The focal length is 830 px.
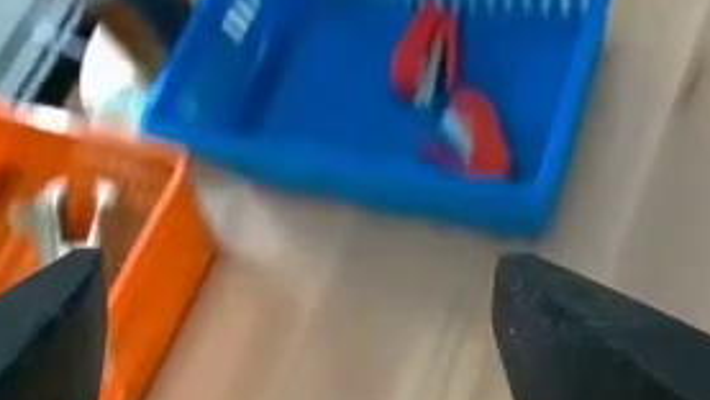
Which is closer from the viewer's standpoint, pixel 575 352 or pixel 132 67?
pixel 575 352

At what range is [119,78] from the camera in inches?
14.64

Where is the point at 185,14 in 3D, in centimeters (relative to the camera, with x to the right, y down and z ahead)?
(-7.2, -7.9, 34.3)

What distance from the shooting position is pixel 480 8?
33.6 centimetres

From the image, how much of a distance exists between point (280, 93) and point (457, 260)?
111 mm

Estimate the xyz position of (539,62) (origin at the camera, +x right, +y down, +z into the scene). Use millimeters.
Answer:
(68, -52, 323)

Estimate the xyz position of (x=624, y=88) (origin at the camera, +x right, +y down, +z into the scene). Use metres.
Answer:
(0.093, -0.040, 0.309)

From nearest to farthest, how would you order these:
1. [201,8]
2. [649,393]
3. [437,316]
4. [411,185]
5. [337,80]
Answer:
[649,393]
[411,185]
[437,316]
[201,8]
[337,80]

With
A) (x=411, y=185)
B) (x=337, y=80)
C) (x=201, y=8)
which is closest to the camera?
(x=411, y=185)

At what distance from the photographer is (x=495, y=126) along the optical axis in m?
0.30

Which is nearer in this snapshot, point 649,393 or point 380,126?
point 649,393

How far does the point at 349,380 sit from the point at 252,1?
159 millimetres

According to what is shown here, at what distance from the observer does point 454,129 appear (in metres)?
0.31

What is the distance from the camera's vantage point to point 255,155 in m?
0.28

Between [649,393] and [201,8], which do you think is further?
[201,8]

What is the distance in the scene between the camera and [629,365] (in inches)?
3.24

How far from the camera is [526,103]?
31.6 centimetres

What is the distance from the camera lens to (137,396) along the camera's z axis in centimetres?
31.0

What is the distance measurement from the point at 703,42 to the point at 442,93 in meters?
0.09

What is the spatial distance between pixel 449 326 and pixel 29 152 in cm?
20.0

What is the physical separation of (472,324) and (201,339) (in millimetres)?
104

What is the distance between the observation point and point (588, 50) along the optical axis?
253 mm
